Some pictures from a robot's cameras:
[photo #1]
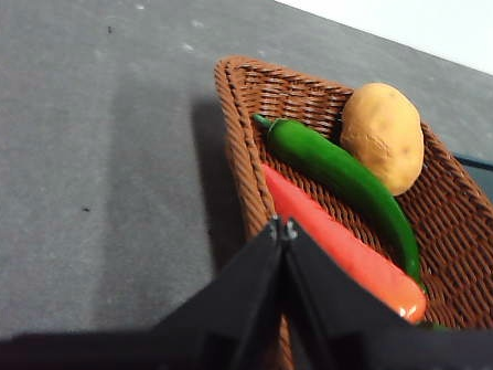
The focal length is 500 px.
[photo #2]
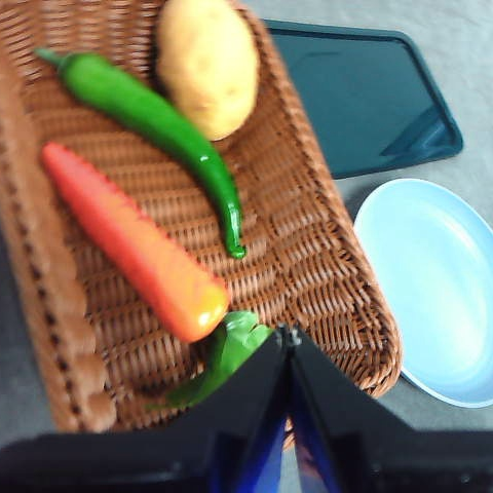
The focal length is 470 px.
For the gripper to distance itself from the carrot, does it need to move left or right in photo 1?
left
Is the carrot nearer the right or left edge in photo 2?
left
